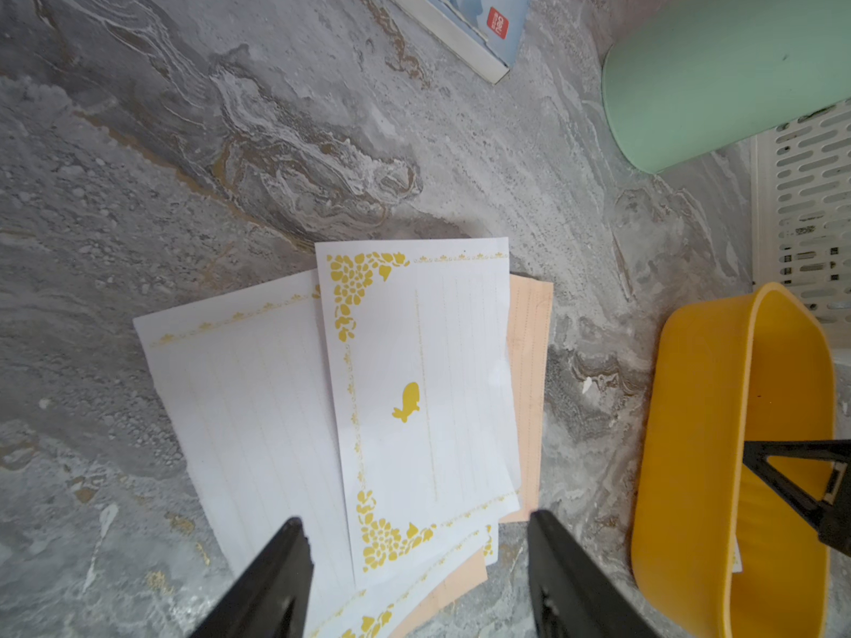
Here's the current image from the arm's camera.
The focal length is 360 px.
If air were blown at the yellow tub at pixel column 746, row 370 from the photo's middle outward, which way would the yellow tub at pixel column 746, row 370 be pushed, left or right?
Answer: right
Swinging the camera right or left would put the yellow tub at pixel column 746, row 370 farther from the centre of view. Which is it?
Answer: left
